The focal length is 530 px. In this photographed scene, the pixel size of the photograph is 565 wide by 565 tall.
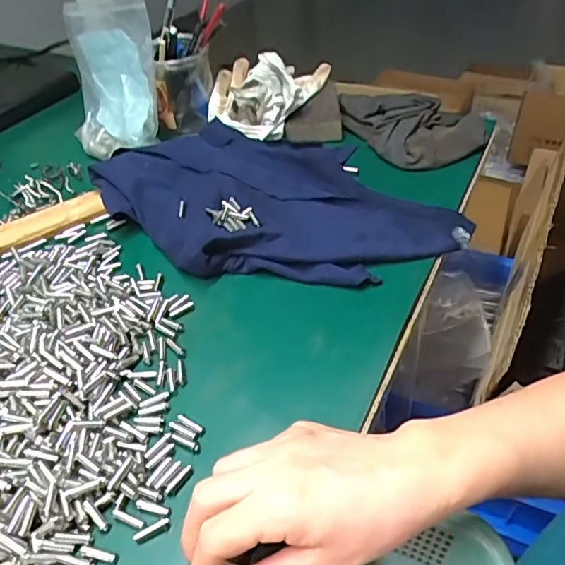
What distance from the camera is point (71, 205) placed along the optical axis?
535mm

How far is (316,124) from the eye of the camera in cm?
60.4

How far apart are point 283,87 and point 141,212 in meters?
0.227

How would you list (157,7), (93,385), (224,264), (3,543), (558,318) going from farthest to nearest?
(558,318) → (157,7) → (224,264) → (93,385) → (3,543)

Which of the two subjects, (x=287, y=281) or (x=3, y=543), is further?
(x=287, y=281)

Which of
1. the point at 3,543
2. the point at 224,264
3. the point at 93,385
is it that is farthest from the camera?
the point at 224,264

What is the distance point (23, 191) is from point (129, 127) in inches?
5.26

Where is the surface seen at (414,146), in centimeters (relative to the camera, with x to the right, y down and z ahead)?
(14.0, -14.4, 56.3)

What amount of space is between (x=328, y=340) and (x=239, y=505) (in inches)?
6.47

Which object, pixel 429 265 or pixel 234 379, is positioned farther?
pixel 429 265

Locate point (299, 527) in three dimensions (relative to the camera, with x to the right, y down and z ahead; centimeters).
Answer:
(0.8, 11.7, 25.3)

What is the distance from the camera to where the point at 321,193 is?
519 mm

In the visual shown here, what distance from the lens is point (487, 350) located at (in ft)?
2.053

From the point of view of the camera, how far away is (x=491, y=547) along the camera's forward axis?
1.177 feet

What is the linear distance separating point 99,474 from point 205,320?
0.144 metres

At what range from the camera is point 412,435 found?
0.291m

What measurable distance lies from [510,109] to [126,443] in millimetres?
2118

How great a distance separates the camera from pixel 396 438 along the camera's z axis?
0.950 ft

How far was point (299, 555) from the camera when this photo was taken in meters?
0.264

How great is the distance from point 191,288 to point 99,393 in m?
0.120

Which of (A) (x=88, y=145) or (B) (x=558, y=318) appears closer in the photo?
(A) (x=88, y=145)

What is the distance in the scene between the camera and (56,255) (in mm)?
486

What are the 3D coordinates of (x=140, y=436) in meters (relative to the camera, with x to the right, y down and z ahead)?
(-0.094, 0.102, 0.352)
